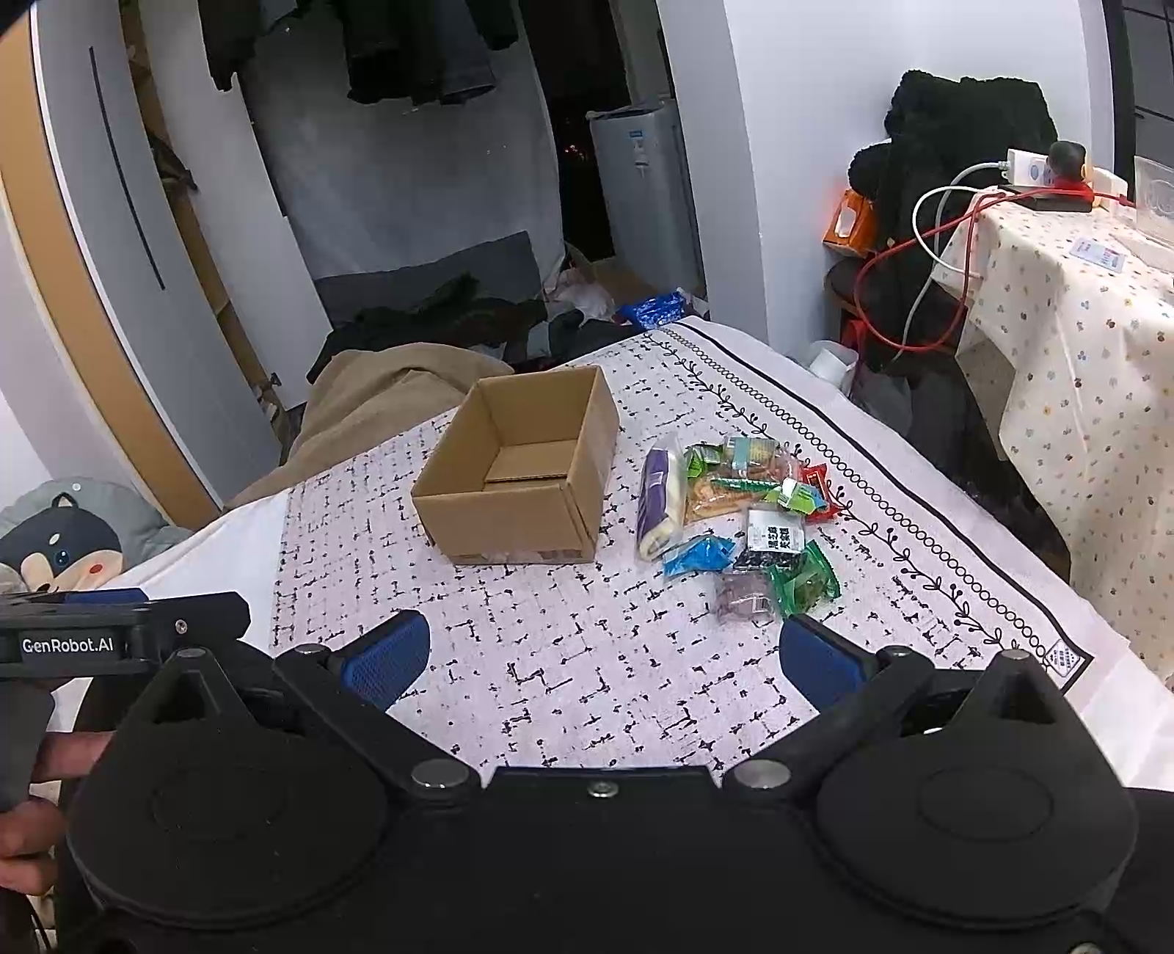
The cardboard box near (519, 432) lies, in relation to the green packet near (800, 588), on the left side of it in the image.
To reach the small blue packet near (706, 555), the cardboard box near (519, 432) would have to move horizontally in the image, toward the right.
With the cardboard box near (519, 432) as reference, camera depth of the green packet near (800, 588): closer.
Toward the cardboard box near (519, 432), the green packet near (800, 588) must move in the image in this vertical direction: up.
